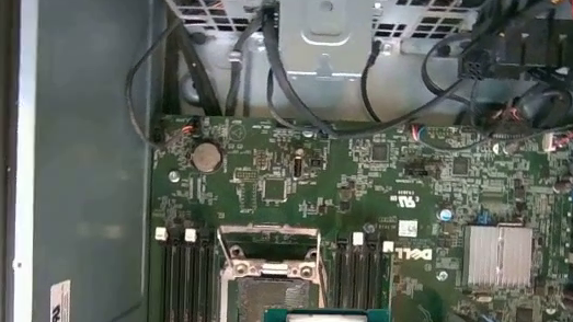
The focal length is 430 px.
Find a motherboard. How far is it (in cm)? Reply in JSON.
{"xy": [274, 217], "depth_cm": 31.4}
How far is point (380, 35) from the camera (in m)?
0.31
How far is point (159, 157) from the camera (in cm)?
31.4
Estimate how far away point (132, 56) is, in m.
0.28
